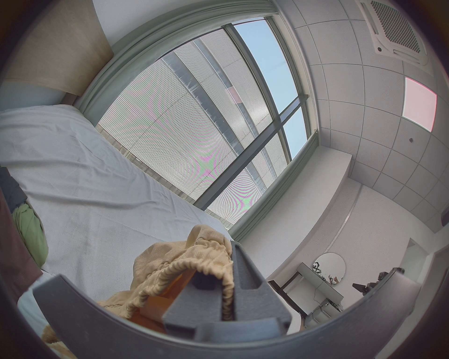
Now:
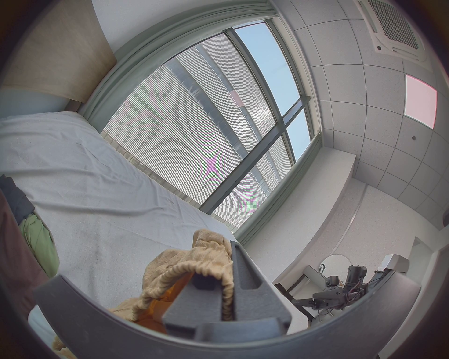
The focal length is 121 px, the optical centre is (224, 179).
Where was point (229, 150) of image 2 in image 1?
[226, 147]
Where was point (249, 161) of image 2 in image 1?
[244, 158]
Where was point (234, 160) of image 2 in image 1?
[230, 157]
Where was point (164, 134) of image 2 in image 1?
[160, 128]
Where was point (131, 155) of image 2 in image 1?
[127, 150]
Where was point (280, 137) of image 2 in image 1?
[276, 135]
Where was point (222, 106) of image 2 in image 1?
[219, 102]
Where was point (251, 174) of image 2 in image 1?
[247, 171]
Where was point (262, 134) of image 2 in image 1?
[258, 132]
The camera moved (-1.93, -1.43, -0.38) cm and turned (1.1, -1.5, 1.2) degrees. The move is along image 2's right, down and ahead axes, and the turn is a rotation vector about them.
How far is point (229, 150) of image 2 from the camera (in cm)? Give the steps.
Same point in image 1: (226, 147)
Lens distortion: small
Corrected for the turn = (226, 147) rotated by (-1.1, 1.5, -1.2) degrees = (229, 149)
Parallax in y = 149 - 150 = -1 px, too small to triangulate
Estimated depth: about 144.1 cm
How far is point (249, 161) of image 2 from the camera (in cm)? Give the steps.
Same point in image 1: (244, 158)
Lens distortion: small
Corrected for the turn = (244, 158) rotated by (-1.1, 1.5, -1.2) degrees = (247, 160)
Parallax in x = 247 - 249 = -2 px, too small to triangulate
Estimated depth: about 153.1 cm
